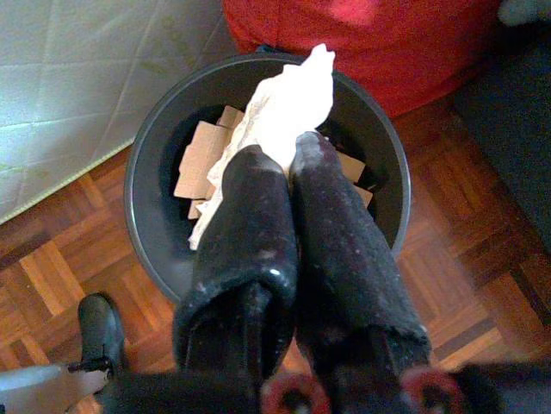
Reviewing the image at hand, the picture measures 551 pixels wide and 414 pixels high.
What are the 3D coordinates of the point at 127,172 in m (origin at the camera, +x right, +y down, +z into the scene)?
(-0.148, -0.030, 0.347)

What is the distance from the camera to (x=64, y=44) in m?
0.323

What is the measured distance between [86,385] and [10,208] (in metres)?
0.316

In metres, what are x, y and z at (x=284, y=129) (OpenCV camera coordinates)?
(0.002, -0.018, 0.085)

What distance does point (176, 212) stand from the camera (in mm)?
428

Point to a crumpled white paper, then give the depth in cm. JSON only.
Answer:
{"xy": [288, 107], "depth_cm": 9.0}

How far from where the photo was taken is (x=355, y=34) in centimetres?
31.6

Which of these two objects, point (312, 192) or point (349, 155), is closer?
point (312, 192)

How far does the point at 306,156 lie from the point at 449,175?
65.3 cm

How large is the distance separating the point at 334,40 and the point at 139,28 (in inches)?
7.96

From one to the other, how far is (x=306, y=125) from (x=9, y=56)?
0.336 meters

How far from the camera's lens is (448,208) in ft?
2.109

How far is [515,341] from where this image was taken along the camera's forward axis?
2.049 ft

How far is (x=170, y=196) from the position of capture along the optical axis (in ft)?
1.385

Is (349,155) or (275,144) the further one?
(349,155)

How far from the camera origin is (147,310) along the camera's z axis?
23.86 inches

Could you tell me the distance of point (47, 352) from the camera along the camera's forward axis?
0.631 meters

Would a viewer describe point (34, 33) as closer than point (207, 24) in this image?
Yes
